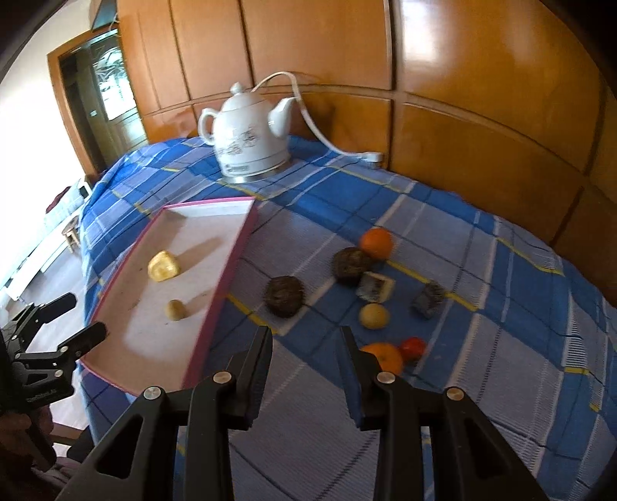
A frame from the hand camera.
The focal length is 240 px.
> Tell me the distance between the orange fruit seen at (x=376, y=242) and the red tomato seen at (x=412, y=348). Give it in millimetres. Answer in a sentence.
Between the orange fruit seen at (x=376, y=242) and the red tomato seen at (x=412, y=348), the distance is 128 millimetres.
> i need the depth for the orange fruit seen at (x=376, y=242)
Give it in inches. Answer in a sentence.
The orange fruit seen at (x=376, y=242) sits 10.4 inches from the camera.
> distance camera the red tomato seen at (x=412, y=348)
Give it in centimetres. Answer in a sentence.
In camera coordinates, the red tomato seen at (x=412, y=348) has a depth of 19.0 centimetres.
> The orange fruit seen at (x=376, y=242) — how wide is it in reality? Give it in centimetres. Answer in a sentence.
The physical width of the orange fruit seen at (x=376, y=242) comes out to 3.8 centimetres.
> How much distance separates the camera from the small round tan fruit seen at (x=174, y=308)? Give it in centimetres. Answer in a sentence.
The small round tan fruit seen at (x=174, y=308) lies at roughly 23.3 centimetres from the camera.
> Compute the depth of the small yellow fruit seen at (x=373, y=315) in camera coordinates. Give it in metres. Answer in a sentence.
The small yellow fruit seen at (x=373, y=315) has a depth from the camera of 0.218 metres.
